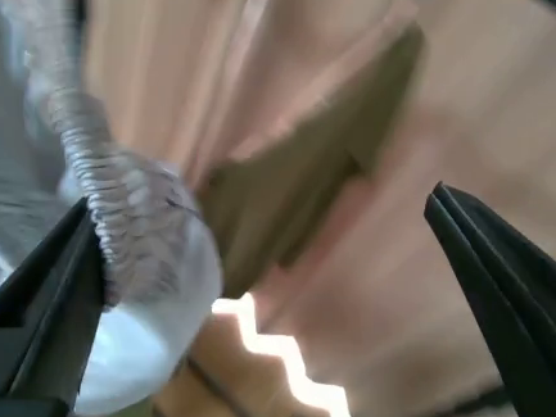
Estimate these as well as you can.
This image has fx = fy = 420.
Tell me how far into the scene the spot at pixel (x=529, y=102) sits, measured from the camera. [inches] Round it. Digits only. 19
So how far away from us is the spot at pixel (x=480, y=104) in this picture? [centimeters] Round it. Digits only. 52
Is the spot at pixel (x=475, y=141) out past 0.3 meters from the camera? yes
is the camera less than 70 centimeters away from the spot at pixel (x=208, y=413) no
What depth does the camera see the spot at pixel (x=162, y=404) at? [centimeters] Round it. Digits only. 99
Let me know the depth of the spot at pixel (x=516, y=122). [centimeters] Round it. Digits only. 51
